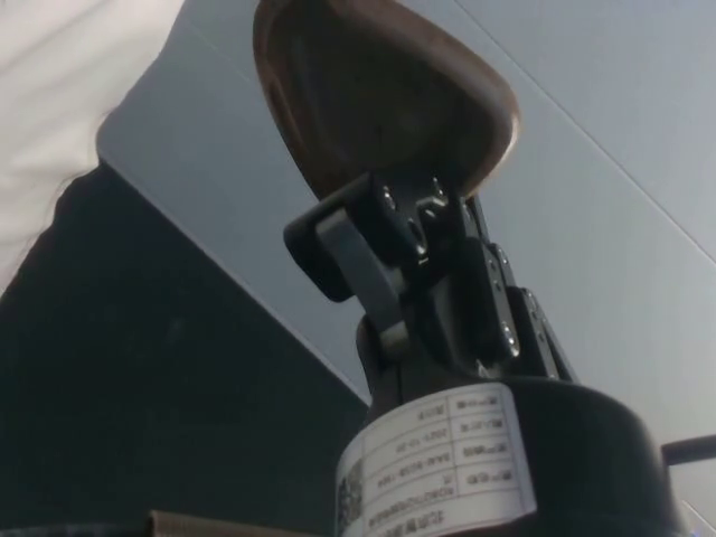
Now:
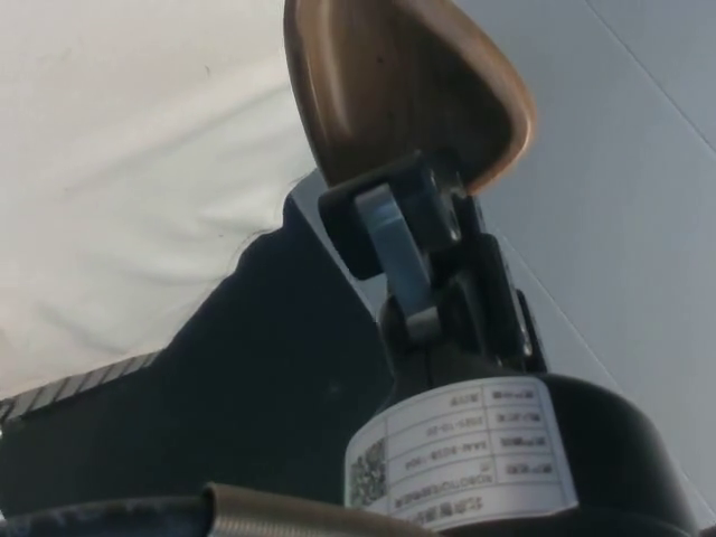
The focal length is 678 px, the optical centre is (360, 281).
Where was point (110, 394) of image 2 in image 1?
out of view
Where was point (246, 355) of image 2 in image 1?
[76, 312]
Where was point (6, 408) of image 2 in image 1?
out of view
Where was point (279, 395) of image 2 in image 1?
[122, 345]
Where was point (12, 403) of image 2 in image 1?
out of view
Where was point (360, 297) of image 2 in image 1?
[183, 229]
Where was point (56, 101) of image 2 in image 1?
out of view
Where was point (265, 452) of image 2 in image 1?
[122, 404]
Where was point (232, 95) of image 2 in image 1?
[32, 27]
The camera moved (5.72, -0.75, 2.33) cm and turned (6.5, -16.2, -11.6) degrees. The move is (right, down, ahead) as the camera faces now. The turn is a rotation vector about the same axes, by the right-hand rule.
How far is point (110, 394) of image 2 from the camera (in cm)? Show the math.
Same point in image 1: out of view, so can't triangulate
Depth by eye ≈ 127.4 cm
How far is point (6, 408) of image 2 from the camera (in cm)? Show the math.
Same point in image 1: out of view, so can't triangulate
Depth by eye ≈ 99.3 cm
